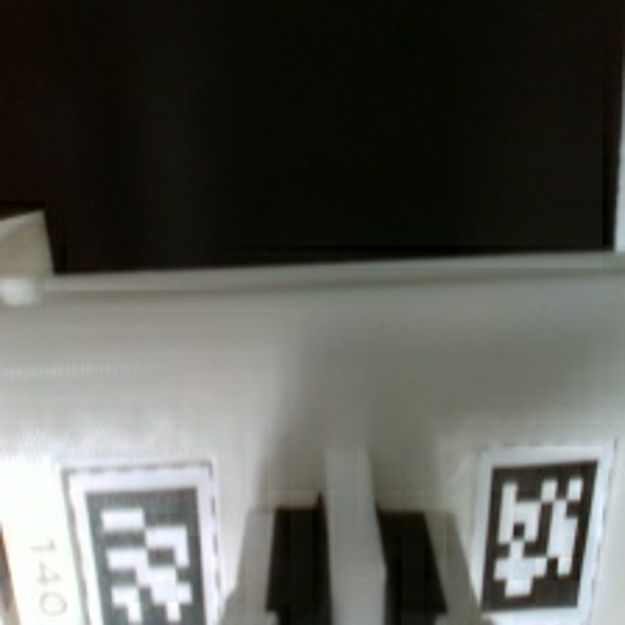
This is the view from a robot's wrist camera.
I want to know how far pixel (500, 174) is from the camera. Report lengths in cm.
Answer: approximately 14.1 cm
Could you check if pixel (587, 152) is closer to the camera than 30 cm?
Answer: yes
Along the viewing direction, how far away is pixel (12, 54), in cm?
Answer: approximately 12.2 cm
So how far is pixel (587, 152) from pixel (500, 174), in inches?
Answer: approximately 1.1 in
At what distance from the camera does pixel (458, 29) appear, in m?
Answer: approximately 0.132 m
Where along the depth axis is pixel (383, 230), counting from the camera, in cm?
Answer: approximately 14.1 cm
